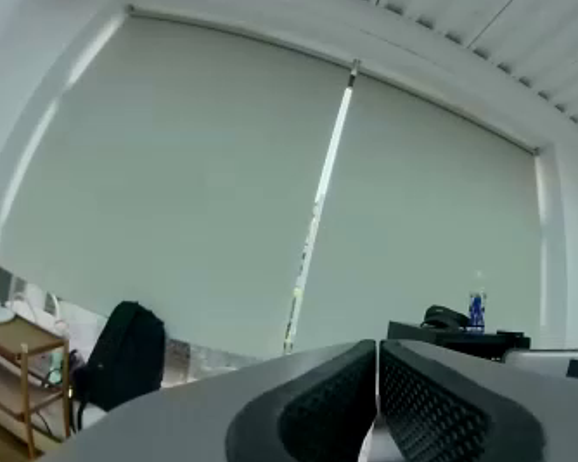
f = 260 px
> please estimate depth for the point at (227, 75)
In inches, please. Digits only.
57.7
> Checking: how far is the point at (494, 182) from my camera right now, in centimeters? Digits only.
145.5
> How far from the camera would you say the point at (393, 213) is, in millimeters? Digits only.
1355
